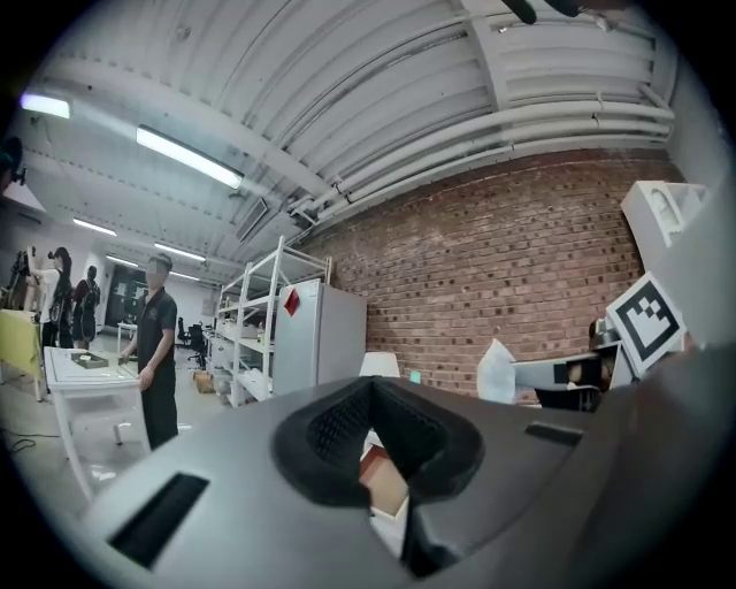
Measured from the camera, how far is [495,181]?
1.086 meters

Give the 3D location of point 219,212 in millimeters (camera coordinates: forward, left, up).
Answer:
(2132, 2398, 1305)

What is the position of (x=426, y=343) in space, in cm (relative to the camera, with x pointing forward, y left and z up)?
(119.5, -41.8, -36.4)

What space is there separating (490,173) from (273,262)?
7.244ft

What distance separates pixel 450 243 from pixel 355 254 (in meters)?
0.941

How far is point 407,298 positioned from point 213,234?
146.41 inches

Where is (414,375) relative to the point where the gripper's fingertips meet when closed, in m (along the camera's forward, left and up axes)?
(0.867, -0.273, -0.448)

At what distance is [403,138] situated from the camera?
1302mm

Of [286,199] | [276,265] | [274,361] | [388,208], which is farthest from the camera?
[286,199]

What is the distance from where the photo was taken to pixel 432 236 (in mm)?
1332

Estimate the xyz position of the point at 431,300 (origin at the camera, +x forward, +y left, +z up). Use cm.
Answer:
(123.9, -47.0, -5.7)

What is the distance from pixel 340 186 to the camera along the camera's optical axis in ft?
4.910

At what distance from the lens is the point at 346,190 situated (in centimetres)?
163.4

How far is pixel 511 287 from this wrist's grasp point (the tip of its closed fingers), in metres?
1.236

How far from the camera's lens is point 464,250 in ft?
3.822

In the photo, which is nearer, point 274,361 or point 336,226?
point 274,361

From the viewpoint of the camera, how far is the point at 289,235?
94.47 inches

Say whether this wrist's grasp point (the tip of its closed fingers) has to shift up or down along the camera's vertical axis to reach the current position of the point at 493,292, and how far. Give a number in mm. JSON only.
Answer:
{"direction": "up", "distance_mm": 56}

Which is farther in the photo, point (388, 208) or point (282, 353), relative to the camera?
point (388, 208)

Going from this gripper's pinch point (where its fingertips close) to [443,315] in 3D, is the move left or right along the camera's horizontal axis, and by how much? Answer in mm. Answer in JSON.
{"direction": "right", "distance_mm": 523}

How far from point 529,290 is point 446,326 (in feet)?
1.962

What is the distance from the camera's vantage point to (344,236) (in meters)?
1.977

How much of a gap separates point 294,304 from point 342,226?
1294 mm

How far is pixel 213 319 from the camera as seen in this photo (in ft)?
12.313

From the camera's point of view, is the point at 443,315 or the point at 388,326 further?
the point at 388,326

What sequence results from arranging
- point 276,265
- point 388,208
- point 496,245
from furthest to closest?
point 388,208 > point 276,265 > point 496,245

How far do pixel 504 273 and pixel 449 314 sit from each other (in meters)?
0.470
